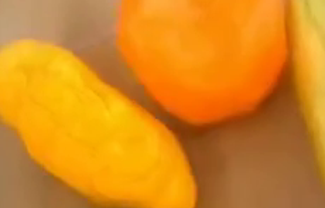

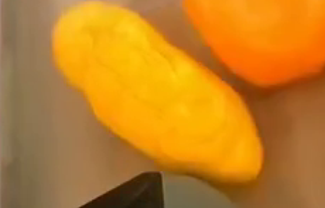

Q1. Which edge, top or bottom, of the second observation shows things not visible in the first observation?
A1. Bottom

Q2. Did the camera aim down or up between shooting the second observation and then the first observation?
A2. Up

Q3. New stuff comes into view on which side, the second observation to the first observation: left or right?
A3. Right

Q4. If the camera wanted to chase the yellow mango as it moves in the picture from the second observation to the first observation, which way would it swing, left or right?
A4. Left

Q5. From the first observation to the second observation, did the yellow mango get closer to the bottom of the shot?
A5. No

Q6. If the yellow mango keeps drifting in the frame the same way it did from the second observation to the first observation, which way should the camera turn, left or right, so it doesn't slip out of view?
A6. Left

